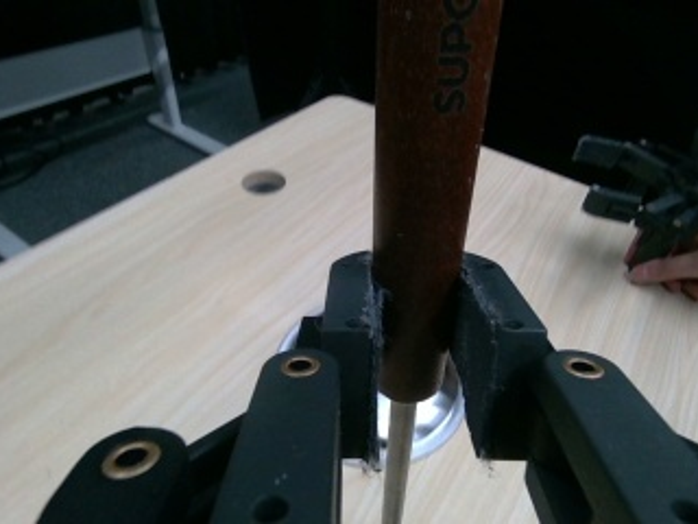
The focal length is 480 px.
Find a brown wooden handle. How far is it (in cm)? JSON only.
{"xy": [437, 33], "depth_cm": 6.8}
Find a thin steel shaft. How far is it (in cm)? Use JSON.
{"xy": [400, 409], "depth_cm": 12.4}
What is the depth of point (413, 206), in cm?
8.3
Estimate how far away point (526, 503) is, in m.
0.303
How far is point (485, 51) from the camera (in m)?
0.071
